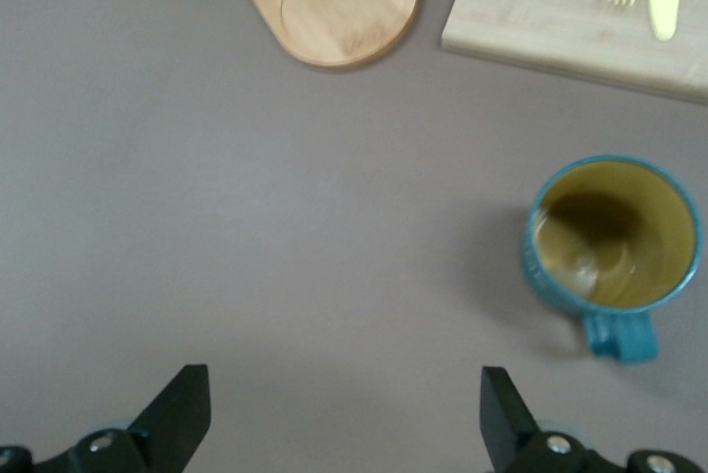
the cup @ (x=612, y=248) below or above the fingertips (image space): Above.
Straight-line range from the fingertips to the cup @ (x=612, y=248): 23.6 cm.
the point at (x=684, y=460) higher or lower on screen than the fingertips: Lower.
